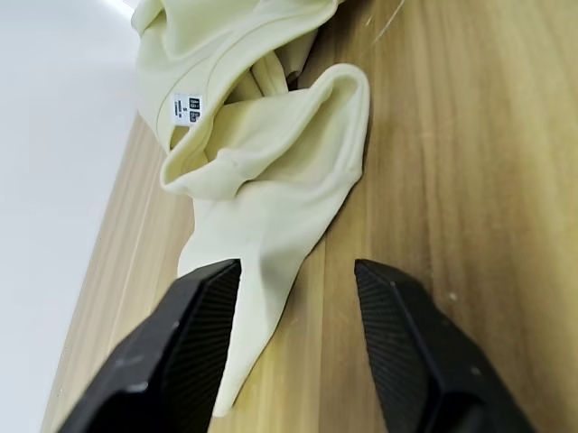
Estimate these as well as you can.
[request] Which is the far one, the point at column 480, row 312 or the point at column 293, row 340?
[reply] the point at column 293, row 340
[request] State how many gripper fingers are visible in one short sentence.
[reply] Two gripper fingers are visible.
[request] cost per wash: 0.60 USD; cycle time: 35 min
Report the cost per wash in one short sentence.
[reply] The cost per wash is 0.60 USD.
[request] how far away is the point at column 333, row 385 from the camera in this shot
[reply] about 4.2 inches
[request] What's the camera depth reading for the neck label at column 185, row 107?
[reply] about 5.8 inches
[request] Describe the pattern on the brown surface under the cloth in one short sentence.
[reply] The surface has a streaky wood-grain pattern.
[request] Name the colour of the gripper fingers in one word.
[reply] Black
